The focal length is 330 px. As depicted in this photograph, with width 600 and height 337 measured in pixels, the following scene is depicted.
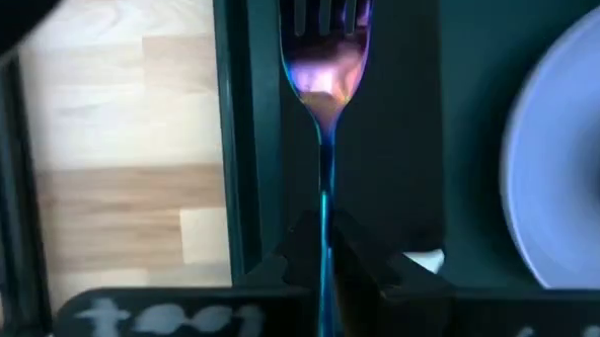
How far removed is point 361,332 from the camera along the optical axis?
0.232ft

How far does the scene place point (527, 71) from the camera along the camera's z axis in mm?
259

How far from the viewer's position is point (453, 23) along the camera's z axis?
254 mm

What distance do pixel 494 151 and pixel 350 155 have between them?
11.8 cm

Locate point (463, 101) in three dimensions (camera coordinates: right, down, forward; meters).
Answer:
(0.130, -0.053, 0.259)

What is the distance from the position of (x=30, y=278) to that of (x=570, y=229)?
0.43 meters

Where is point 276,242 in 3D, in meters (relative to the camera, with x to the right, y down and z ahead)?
(-0.019, 0.058, 0.256)

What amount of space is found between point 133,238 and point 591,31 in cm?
37.4

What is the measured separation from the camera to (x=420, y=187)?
26.0 centimetres

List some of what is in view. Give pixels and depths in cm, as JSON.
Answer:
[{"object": "black rectangle", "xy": [397, 165], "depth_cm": 25.8}, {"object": "fork", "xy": [324, 73], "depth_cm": 9.4}]

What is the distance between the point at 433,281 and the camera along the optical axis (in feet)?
0.20

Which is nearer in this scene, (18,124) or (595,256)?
(18,124)

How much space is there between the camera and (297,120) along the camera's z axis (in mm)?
251

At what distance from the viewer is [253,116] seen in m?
0.25

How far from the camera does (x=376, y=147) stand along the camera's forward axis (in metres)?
0.26

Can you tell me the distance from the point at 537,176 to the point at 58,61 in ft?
1.25
